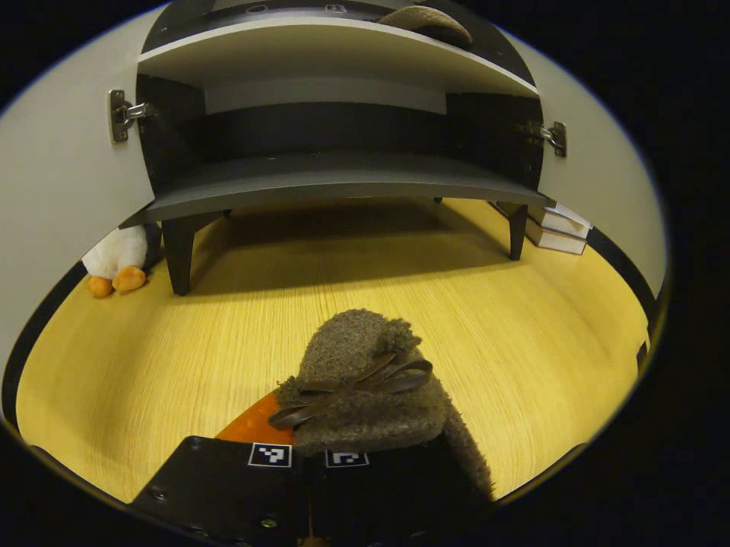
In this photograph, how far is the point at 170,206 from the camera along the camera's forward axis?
0.137m

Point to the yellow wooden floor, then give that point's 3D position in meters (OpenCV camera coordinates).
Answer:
(211,342), at (-0.137, 0.073, 0.180)

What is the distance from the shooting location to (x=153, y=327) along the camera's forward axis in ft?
0.591

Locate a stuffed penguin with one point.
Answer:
(118, 258)

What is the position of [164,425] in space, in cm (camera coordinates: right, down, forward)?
(-14.4, 13.8, 10.2)

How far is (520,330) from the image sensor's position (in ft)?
0.693

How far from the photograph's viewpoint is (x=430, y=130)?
1.339 feet

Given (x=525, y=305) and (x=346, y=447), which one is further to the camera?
(x=525, y=305)

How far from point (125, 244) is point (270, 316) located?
260 millimetres

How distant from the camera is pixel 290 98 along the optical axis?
305 millimetres

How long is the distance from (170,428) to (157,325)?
134 millimetres

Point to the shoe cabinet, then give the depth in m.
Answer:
[325, 175], 0.190 m

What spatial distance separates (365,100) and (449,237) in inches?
12.53

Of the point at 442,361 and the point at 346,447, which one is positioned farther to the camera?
the point at 442,361

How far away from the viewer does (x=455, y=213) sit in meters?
0.440

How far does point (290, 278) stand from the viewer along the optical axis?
26.1cm

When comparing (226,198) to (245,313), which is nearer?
(226,198)

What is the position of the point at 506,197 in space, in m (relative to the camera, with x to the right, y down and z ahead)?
(0.158, -0.090, 0.219)

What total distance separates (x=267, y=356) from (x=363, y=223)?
27.3 centimetres

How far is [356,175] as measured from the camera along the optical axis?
0.191m

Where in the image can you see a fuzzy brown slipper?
(363, 387)
